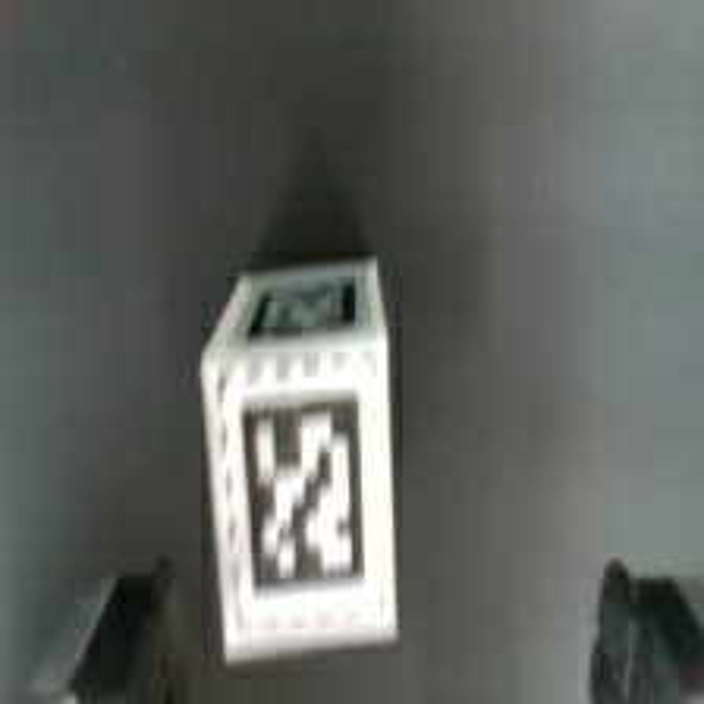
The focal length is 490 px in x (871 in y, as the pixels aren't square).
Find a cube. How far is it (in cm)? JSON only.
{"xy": [293, 369], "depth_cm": 8.3}
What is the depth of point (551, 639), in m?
0.127
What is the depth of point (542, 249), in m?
0.111
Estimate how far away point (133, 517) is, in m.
0.119
